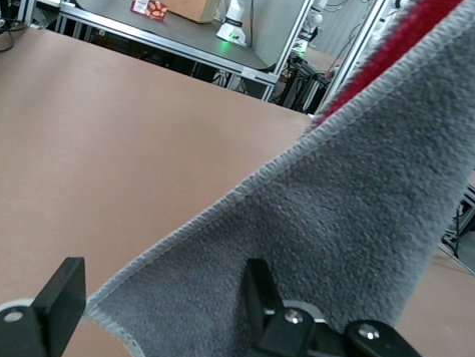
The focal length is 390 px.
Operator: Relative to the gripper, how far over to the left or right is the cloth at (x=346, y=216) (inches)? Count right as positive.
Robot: 2.6
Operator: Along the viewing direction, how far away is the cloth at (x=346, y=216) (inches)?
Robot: 5.6
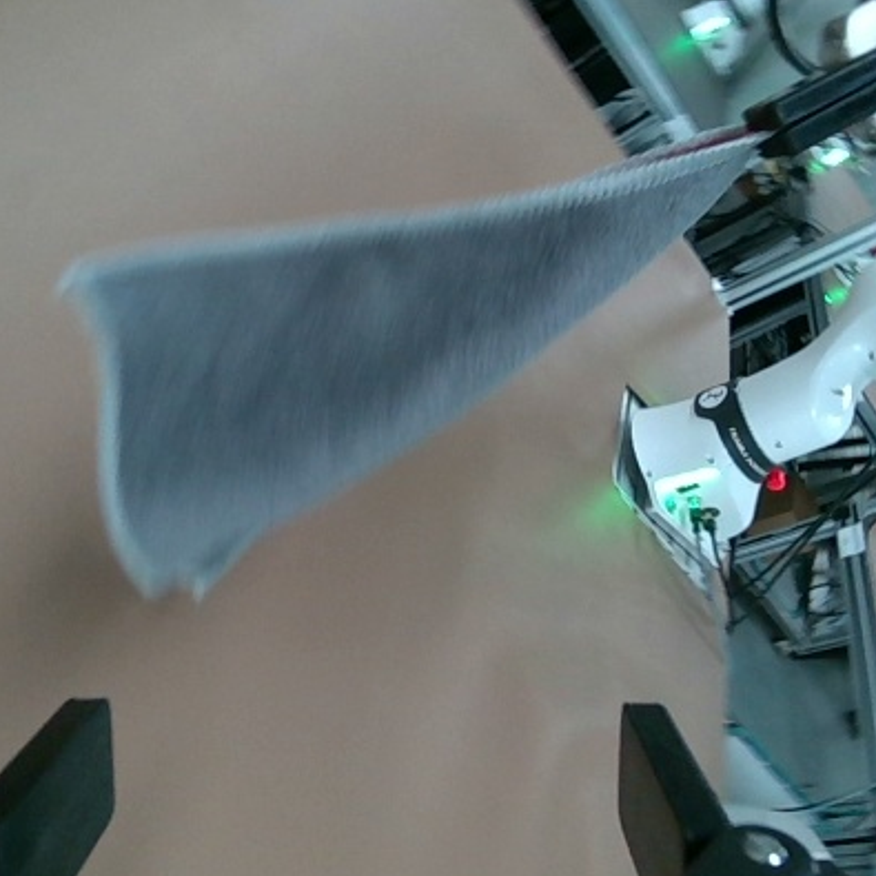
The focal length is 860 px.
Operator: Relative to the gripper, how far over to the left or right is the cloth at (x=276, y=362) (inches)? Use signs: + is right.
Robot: -1.4
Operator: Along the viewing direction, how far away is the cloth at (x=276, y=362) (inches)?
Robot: 10.6
